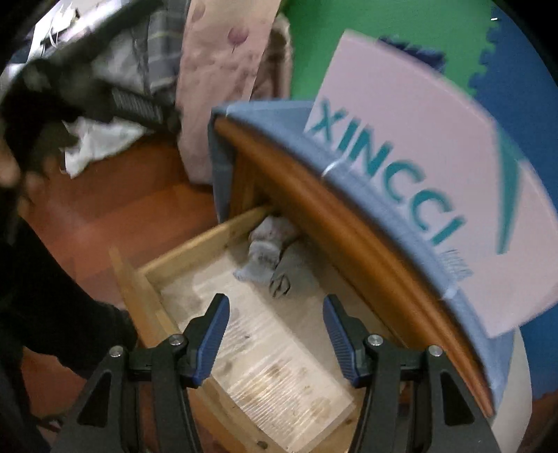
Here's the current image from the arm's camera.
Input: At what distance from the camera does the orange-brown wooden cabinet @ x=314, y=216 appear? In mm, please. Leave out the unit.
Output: 167
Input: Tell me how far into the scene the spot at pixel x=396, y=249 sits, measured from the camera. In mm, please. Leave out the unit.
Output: 134
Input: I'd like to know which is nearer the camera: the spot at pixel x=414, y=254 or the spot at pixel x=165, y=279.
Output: spot at pixel x=414, y=254
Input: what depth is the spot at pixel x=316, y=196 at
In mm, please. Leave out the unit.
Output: 163
